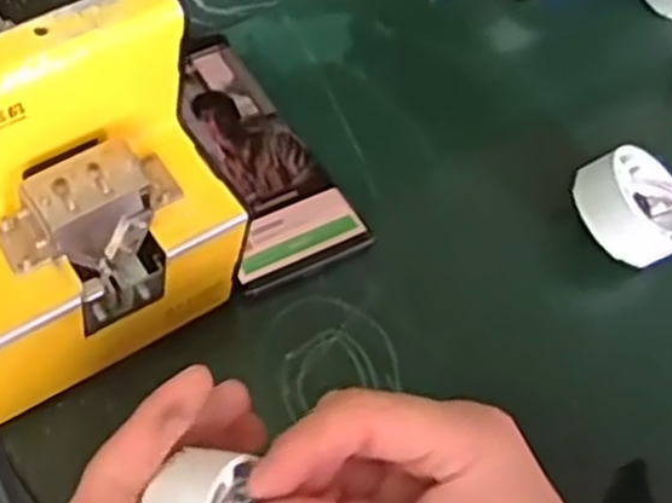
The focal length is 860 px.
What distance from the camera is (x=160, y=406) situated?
10.59 inches

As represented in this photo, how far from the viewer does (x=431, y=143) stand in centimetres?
48.7

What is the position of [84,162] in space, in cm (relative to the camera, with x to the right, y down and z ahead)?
(-9.4, -3.3, 31.3)

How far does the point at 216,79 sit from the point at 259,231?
0.333ft

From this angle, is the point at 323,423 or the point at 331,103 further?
the point at 331,103

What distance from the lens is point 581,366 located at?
0.442 m

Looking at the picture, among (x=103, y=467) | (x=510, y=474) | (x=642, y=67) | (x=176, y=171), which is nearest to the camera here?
(x=103, y=467)

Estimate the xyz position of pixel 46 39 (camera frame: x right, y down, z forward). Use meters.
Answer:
(-0.102, -0.075, 0.288)

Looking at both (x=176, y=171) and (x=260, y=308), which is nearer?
(x=176, y=171)

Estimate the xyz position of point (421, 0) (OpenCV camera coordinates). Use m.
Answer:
(0.051, -0.157, 0.554)

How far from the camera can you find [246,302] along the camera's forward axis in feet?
1.370

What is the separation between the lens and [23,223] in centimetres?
31.5

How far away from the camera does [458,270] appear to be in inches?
17.76

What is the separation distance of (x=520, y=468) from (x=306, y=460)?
0.215 ft

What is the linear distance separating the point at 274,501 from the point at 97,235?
118 millimetres

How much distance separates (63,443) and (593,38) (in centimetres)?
40.0

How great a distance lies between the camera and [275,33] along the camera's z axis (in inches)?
20.18

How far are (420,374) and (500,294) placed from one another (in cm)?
6.3

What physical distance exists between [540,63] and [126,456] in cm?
38.9

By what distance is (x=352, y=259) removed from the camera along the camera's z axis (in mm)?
438

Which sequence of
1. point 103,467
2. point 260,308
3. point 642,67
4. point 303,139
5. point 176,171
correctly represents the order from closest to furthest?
point 103,467 < point 176,171 < point 260,308 < point 303,139 < point 642,67

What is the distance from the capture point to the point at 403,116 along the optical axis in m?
0.496

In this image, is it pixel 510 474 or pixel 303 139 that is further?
pixel 303 139
